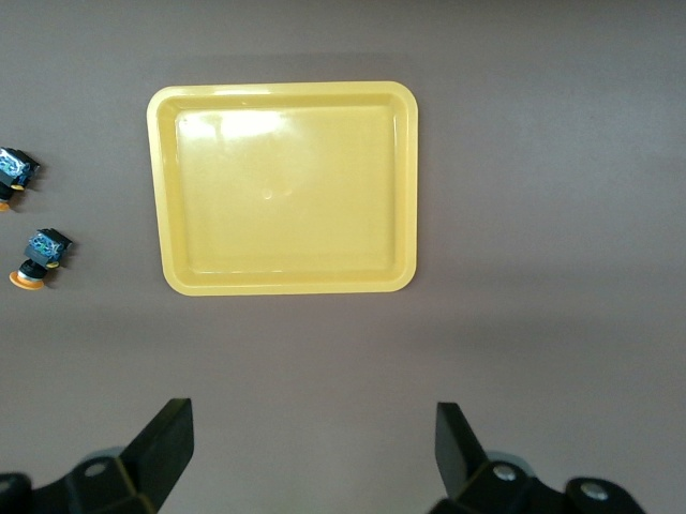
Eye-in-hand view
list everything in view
A yellow tray, two small black and blue objects with orange ends, and two black gripper fingers on a grey surface.
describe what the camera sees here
A shiny, empty plastic tray lies on a plain grey surface, with two small dark objects with orange ends at the left and black gripper fingers at the bottom.
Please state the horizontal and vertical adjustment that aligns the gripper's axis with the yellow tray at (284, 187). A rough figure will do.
Left by 67 millimeters and up by 108 millimeters
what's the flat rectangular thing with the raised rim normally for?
Holding or carrying items
